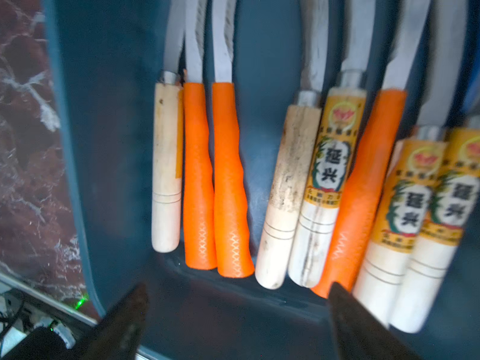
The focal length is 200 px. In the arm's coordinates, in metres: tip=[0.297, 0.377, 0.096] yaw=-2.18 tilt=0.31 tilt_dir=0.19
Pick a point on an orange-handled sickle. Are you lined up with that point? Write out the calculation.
Orange-handled sickle: pixel (230, 201)
Spot straight below the gripper: (260, 216)
Offset right in the image ≈ -0.022 m
Offset up in the image ≈ 0.016 m
Image right, in the arm's axes = (cos(yaw), sin(yaw)) = (cos(-2.18), sin(-2.18)) = (-0.572, -0.820)
Image up, in the arm's axes = (-sin(yaw), cos(yaw)) = (0.820, -0.572)
Move = offset right · image right + offset up · image up = -0.022 · (-0.572, -0.820) + 0.016 · (0.820, -0.572) = (0.026, 0.009) m
New position = tip + move = (0.297, 0.377) + (0.026, 0.009) = (0.323, 0.386) m
Distance to move = √(0.026² + 0.009²) = 0.028 m
Lined up (within 0.02 m)? 0.028 ≥ 0.02, so no
